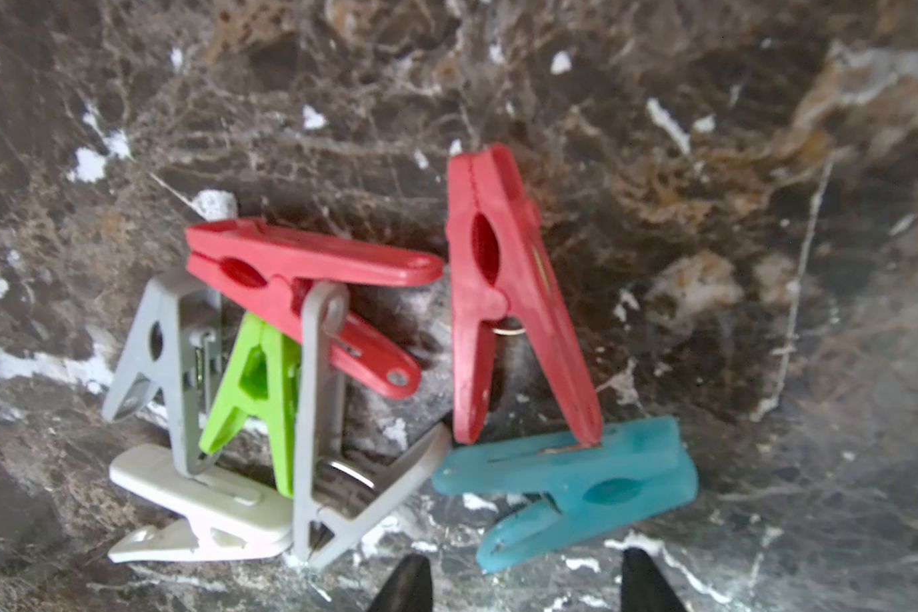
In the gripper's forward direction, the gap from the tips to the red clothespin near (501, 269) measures 0.5 in.
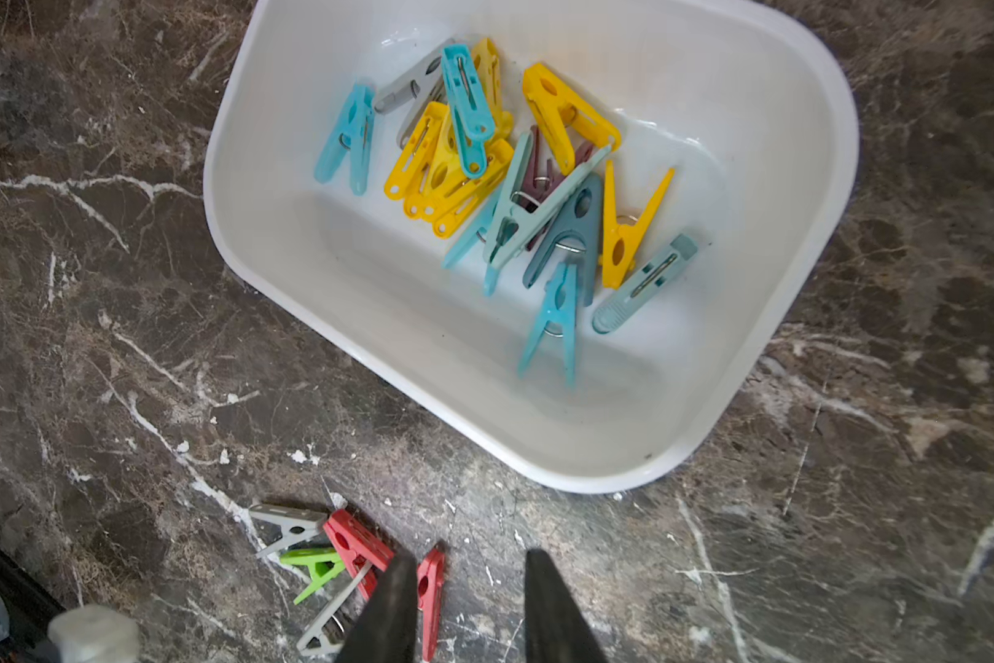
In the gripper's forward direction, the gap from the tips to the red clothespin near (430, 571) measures 3.4 in.
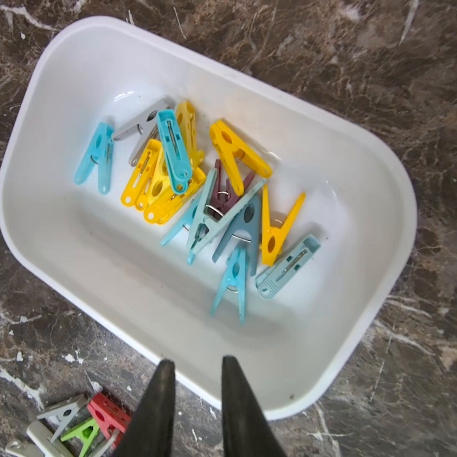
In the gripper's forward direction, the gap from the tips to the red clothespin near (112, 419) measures 2.8 in.
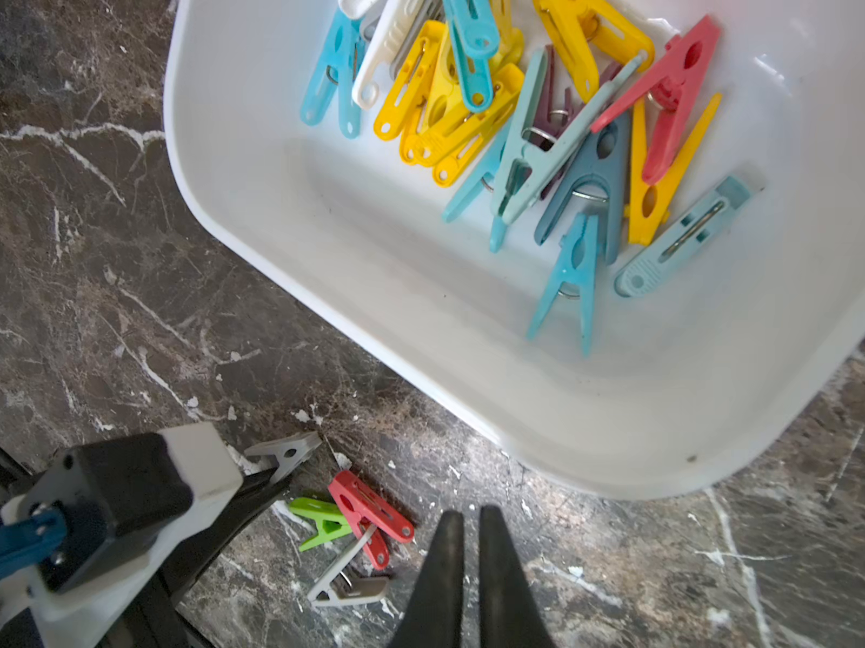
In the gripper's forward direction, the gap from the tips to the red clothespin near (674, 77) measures 3.4 in.
